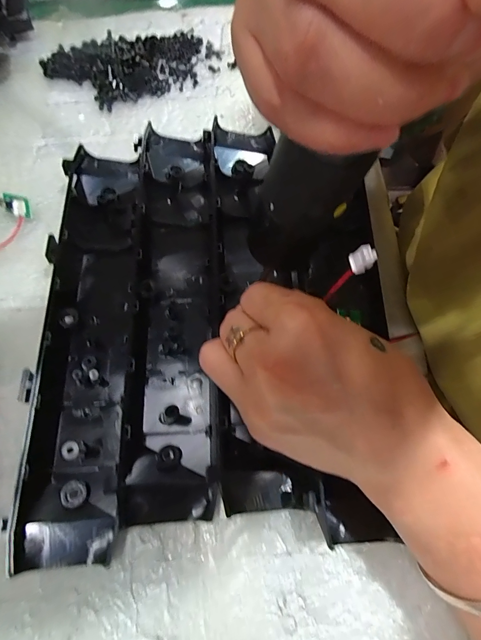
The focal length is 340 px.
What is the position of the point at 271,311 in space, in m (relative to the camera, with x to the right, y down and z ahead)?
(0.013, -0.003, 0.138)

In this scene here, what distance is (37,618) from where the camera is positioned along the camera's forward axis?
0.168m

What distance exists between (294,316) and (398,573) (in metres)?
0.150

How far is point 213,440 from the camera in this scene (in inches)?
7.65

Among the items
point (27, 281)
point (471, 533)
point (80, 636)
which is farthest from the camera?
point (27, 281)

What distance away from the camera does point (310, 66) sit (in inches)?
3.22

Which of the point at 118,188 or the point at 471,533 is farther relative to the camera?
the point at 118,188

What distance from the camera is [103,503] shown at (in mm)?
181

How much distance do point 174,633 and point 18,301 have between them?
22.6cm

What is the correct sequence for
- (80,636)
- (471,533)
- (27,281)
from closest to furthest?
1. (471,533)
2. (80,636)
3. (27,281)

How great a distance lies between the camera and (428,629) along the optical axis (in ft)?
0.514

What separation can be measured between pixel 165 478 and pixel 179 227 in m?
0.170

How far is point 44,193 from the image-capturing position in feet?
0.928

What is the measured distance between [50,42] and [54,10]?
2.47 inches

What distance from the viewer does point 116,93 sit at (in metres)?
0.314

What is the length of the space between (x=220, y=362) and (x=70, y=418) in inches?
4.42

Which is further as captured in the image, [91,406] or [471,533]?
[91,406]

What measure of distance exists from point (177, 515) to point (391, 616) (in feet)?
0.388

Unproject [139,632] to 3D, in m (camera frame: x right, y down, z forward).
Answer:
(-0.050, 0.157, 0.163)

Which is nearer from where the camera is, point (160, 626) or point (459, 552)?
point (459, 552)

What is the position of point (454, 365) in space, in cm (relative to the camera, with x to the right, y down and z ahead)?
(12.8, 2.8, 19.9)

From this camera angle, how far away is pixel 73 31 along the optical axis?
0.357 m

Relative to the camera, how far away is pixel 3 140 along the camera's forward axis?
30.4cm
